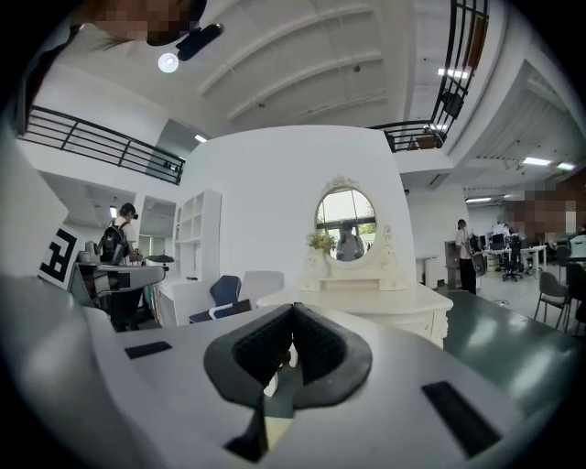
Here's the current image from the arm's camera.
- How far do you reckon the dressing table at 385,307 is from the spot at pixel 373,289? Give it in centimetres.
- 32.2 centimetres.
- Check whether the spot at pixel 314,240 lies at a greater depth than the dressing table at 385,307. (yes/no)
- Yes.
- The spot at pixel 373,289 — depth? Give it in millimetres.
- 784 millimetres.
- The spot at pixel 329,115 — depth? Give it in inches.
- 160.0 inches.
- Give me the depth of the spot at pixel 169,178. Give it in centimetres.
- 283.9 centimetres.
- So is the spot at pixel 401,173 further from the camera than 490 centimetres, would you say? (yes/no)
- No.
